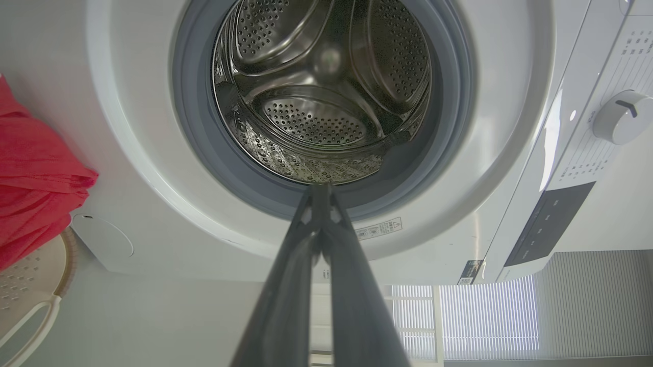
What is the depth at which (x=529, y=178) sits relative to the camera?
311mm

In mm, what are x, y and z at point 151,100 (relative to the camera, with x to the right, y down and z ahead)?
(-214, -95, 307)

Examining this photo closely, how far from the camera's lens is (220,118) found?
0.374 meters

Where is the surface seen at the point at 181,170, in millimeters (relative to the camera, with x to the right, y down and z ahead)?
(-207, -9, 363)

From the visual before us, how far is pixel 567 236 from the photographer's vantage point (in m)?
0.382

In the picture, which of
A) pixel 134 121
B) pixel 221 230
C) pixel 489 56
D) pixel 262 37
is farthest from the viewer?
pixel 262 37

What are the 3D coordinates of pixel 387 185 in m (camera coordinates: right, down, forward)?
(0.093, 0.013, 0.368)

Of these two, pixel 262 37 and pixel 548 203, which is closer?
pixel 548 203

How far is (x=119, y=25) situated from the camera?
260mm

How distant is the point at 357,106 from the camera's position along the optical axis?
687mm

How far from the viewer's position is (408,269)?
41.5cm

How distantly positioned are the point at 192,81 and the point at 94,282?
0.501 meters

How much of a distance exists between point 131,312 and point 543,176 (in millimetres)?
849

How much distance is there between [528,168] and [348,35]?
46.9 centimetres

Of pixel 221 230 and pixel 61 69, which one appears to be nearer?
pixel 61 69

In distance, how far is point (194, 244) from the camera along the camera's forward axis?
41.9 cm

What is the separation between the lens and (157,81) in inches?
11.55

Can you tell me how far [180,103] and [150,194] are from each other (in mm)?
154

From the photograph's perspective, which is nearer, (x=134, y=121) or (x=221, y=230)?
(x=134, y=121)

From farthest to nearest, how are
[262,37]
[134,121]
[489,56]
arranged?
[262,37]
[134,121]
[489,56]

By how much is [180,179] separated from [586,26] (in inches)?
19.98

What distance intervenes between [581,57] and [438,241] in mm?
272

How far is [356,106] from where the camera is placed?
2.255 ft
